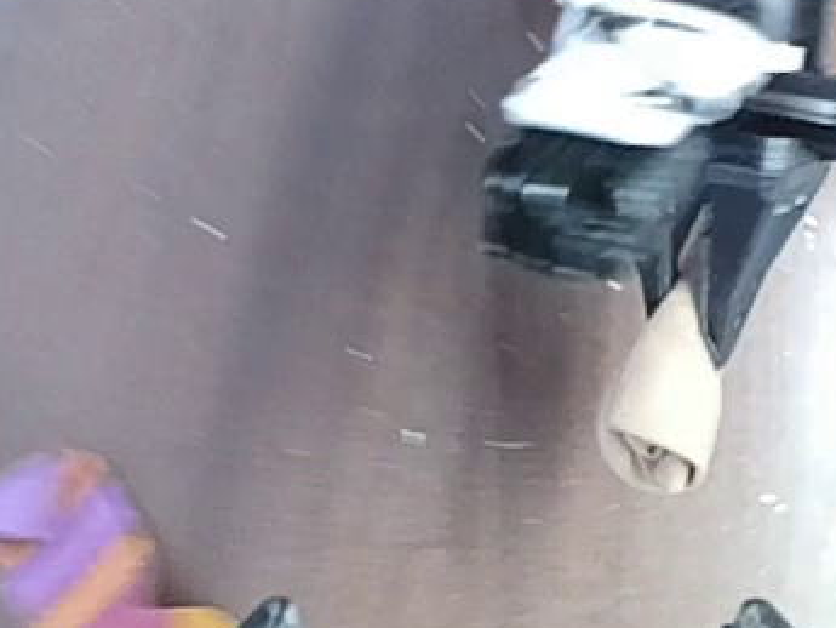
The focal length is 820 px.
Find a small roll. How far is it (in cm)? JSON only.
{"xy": [660, 420], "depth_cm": 24.0}
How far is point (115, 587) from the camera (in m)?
0.34
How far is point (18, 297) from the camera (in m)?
0.42
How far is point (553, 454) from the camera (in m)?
0.36
